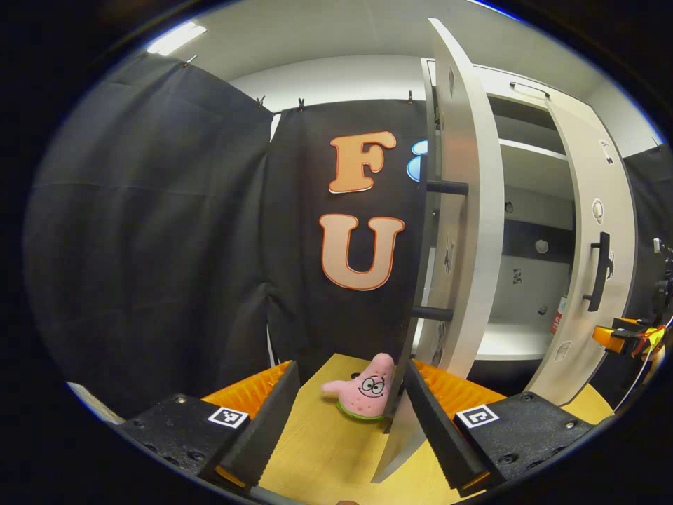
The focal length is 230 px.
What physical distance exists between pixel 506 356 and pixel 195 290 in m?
0.831

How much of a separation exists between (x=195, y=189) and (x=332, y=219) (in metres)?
0.516

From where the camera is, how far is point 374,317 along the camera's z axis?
0.779 metres

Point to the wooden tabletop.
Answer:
[329, 449]

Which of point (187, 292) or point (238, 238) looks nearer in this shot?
point (187, 292)

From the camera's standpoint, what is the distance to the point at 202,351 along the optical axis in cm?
59.2

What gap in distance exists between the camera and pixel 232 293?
74.5cm

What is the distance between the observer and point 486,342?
1.152 feet

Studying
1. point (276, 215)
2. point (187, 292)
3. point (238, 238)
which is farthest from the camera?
point (276, 215)

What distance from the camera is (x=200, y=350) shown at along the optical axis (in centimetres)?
58.5

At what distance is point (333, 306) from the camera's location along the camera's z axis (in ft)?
2.765

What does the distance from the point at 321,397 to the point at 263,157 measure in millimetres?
1075

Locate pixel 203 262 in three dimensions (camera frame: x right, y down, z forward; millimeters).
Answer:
(-433, 35, 637)

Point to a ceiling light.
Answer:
[177,37]

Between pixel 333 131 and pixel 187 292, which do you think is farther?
pixel 333 131

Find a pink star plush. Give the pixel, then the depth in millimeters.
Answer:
(367, 388), 416 millimeters

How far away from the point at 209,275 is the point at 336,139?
78.8cm

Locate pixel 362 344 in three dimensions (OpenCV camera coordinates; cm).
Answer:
(9.7, 40.9, 80.3)

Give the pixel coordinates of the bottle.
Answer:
(557, 317)

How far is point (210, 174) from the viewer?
0.647 meters

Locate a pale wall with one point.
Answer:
(343,81)

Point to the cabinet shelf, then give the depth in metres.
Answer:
(514,343), 0.326 metres

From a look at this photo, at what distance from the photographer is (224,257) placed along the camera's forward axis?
72.0cm
